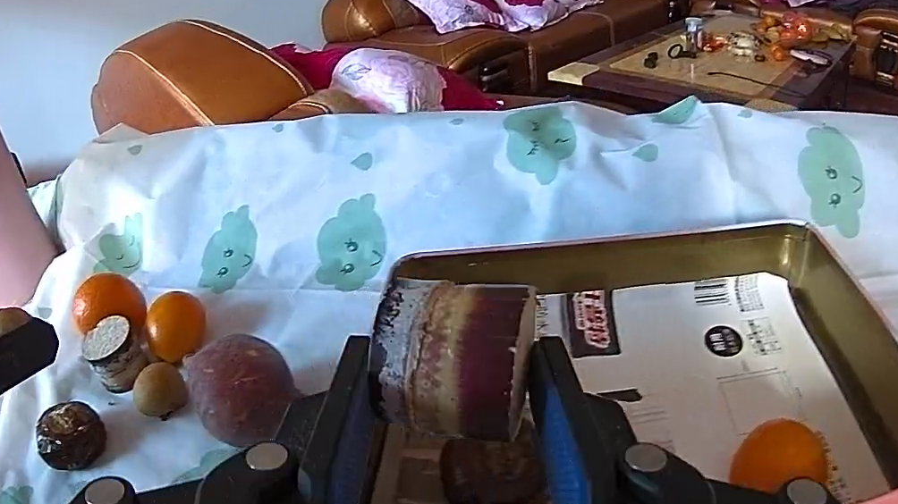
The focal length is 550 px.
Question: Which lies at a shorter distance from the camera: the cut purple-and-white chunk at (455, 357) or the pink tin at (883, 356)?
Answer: the cut purple-and-white chunk

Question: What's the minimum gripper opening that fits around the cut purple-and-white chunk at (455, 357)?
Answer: roughly 3.1 cm

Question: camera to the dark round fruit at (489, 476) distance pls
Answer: roughly 16.4 cm

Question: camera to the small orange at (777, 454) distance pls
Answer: roughly 14.0 cm

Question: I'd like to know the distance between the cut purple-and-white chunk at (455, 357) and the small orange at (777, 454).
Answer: roughly 12.1 cm

